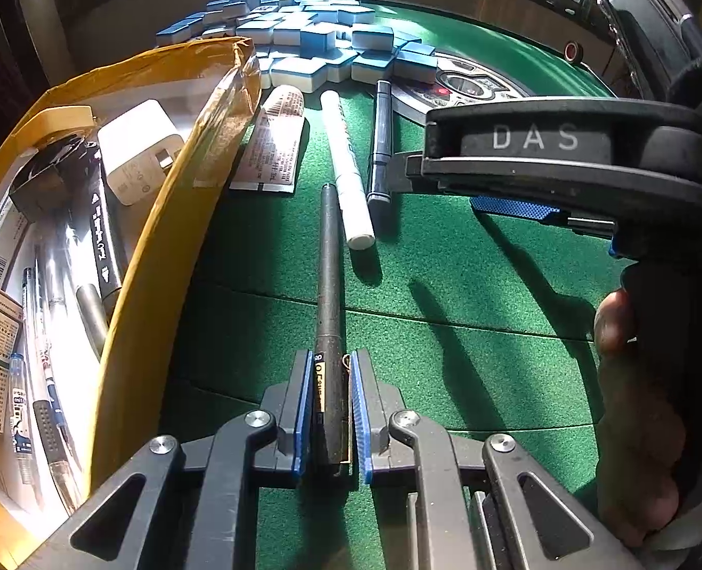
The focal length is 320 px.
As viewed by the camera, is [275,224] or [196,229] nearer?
[196,229]

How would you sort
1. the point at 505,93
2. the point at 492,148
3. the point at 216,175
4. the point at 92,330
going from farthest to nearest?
the point at 505,93, the point at 216,175, the point at 92,330, the point at 492,148

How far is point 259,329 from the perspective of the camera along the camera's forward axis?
0.445 ft

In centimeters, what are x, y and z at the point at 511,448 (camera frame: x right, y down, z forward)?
(4.3, 4.3, 6.8)

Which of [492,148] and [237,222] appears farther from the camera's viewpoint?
[237,222]

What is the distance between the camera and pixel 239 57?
141 millimetres

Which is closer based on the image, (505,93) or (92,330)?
(92,330)

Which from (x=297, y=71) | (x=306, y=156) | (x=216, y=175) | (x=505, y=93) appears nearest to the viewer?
(x=216, y=175)

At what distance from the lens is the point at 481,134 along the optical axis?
0.212 feet

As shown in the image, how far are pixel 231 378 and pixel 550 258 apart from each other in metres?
0.191

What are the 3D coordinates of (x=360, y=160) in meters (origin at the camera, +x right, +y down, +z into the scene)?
(0.007, -0.080, 0.193)

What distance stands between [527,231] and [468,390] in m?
0.111

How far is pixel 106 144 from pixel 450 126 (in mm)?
175

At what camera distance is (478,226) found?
6.87 inches

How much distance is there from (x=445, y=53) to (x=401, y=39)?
0.259 feet

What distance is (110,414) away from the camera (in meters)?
0.066

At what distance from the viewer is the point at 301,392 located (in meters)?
0.097

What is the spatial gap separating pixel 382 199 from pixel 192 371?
0.415 feet

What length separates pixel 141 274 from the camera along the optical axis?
0.270 ft

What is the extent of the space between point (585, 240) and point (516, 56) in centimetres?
40.9

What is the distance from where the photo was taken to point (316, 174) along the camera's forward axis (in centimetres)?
18.3

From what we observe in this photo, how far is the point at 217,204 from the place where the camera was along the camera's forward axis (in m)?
0.166

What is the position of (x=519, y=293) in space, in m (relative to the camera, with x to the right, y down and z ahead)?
(0.092, 0.005, 0.156)
